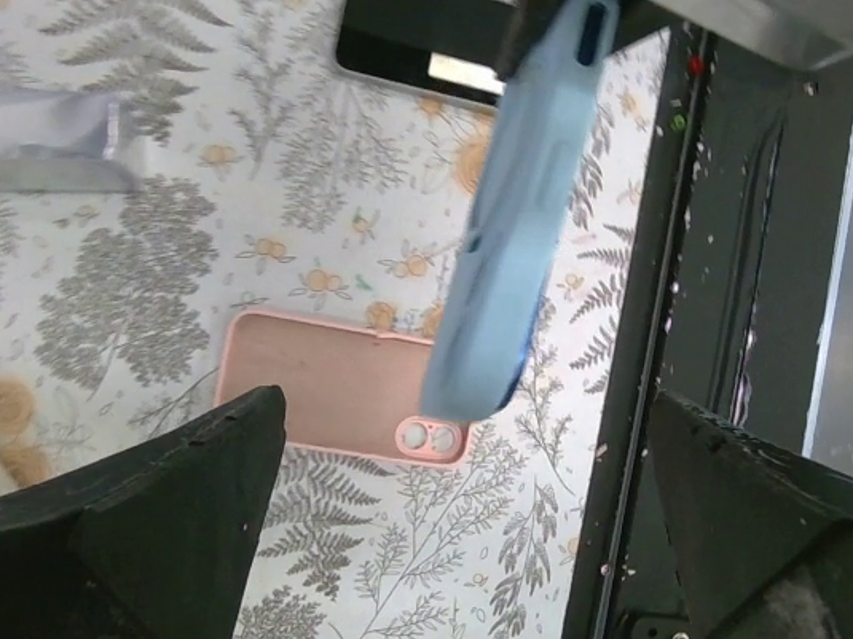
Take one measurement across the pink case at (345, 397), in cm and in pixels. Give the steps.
True size ≈ 7.5 cm
Edge pixels: (336, 451), (358, 327)
Size in the image = √((358 − 336)² + (451 − 327)²) = 126 px
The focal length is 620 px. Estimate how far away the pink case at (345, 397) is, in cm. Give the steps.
Depth = focal length × true size ÷ size in the image = 620 × 7.5 ÷ 126 = 36.9 cm
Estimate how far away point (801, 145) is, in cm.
44.2
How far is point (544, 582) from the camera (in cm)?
40.1
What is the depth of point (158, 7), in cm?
35.9
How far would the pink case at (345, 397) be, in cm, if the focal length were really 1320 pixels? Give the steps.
Depth = focal length × true size ÷ size in the image = 1320 × 7.5 ÷ 126 = 78.6 cm
